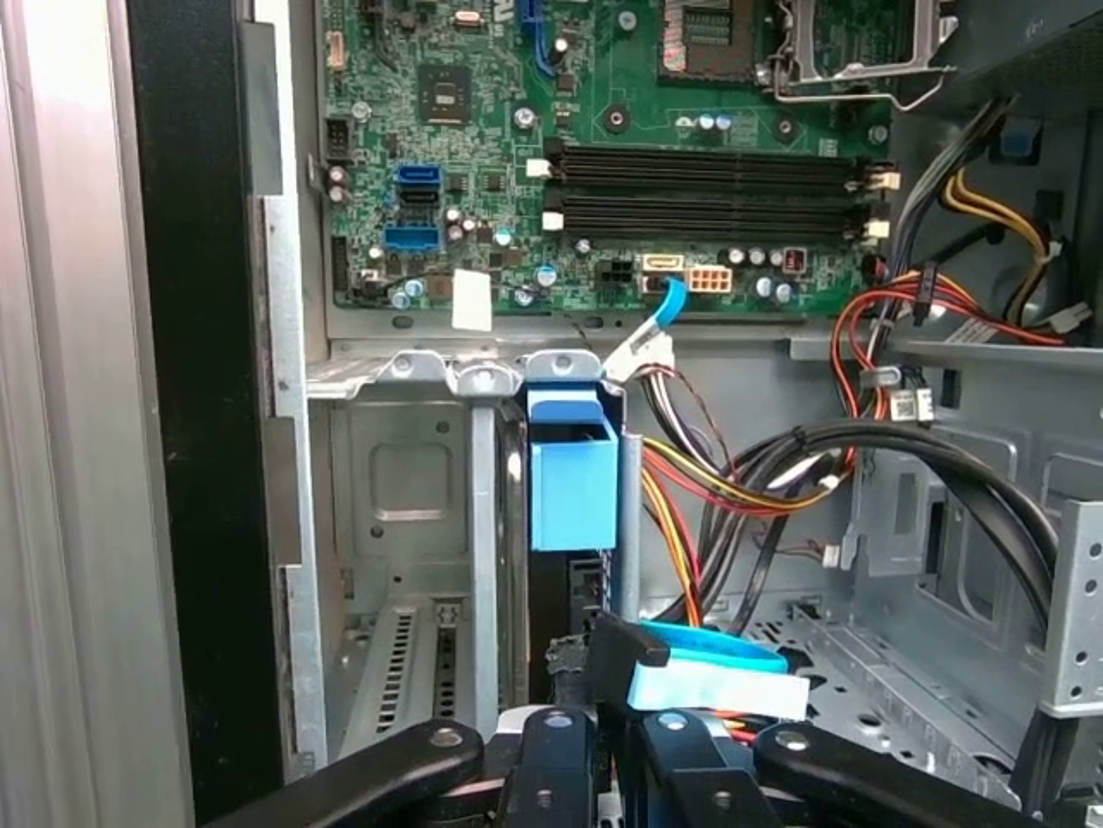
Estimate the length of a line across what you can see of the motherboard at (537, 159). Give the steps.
Physical span ~ 24.4 cm
Endpoints: (324, 159), (884, 159)
Apparent span = 884 - 324 = 560 px
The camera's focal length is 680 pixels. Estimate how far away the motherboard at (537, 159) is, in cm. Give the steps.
Depth = focal length * physical span / apparent span = 680 * 24.4 / 560 = 29.6 cm
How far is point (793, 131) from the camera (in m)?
0.30
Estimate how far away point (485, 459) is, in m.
0.16
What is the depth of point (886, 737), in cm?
24.3
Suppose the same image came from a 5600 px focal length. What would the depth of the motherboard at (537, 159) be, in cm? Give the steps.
Depth = focal length * physical span / apparent span = 5600 * 24.4 / 560 = 244.0 cm
